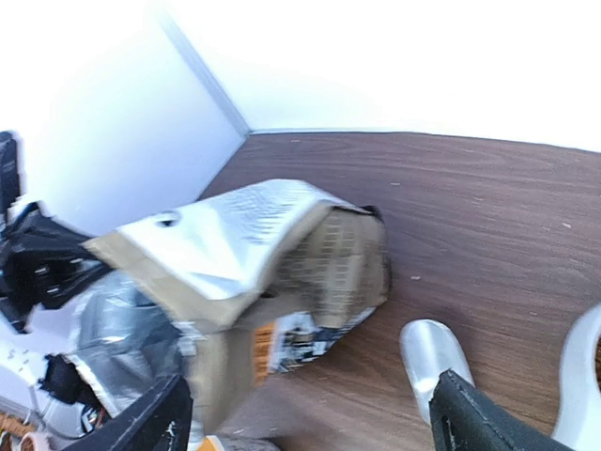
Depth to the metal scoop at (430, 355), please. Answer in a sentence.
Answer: The range from the camera to the metal scoop at (430, 355) is 27.4 centimetres.
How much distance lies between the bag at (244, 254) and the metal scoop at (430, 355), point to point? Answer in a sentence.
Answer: The direct distance between the bag at (244, 254) and the metal scoop at (430, 355) works out to 20.4 centimetres.
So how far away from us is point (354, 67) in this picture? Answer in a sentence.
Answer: The depth at point (354, 67) is 55.4 centimetres.
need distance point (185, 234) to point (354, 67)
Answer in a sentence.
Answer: Point (185, 234) and point (354, 67) are 49.3 centimetres apart.
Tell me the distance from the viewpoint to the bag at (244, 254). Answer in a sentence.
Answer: The z-distance from the camera to the bag at (244, 254) is 21.1 centimetres.
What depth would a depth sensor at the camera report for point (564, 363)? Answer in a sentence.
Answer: From the look of it, point (564, 363) is 23.5 centimetres from the camera.
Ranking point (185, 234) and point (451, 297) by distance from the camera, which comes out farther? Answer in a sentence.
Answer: In this photo, of point (185, 234) and point (451, 297), the more distant one is point (451, 297).
